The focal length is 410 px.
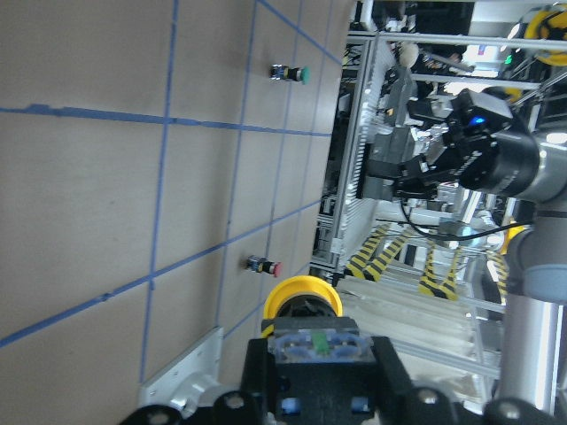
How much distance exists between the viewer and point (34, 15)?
0.385 meters

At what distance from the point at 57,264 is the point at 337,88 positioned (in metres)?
1.166

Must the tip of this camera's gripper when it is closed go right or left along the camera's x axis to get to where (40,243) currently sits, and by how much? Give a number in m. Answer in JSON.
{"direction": "left", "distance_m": 0.276}

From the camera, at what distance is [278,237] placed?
1175 mm

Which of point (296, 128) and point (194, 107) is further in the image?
point (296, 128)

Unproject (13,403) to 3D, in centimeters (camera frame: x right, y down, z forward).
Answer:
(-29.8, 20.7, 44.7)

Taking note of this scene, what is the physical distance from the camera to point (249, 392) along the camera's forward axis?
11.8 centimetres

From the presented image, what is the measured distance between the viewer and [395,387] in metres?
0.120

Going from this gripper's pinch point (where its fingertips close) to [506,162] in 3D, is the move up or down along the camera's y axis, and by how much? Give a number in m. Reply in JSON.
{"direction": "up", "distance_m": 0.110}

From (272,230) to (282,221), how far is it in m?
0.073

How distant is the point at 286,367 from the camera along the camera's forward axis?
5.15 inches

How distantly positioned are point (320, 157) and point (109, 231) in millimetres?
967

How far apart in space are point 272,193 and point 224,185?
0.266 m

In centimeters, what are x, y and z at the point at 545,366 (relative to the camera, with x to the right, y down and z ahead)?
(33.9, 19.9, 53.5)

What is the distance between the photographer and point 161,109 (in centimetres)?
58.5

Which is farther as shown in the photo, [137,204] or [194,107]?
[194,107]

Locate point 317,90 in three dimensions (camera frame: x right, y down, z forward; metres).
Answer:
(0.094, -0.368, 1.223)

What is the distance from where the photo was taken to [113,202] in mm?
531

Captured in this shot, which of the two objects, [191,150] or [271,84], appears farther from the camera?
[271,84]

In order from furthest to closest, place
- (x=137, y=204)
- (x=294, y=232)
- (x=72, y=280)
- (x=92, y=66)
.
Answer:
(x=294, y=232), (x=137, y=204), (x=72, y=280), (x=92, y=66)

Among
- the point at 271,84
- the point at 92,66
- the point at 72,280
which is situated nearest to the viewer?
the point at 92,66

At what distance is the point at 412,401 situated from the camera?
0.110 metres

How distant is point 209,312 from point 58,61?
1.883 ft

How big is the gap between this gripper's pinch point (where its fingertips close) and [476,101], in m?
0.317

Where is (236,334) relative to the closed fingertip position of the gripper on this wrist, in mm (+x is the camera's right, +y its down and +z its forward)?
(-134, 242, 863)

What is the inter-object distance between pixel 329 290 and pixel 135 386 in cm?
58.2

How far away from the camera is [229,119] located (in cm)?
77.1
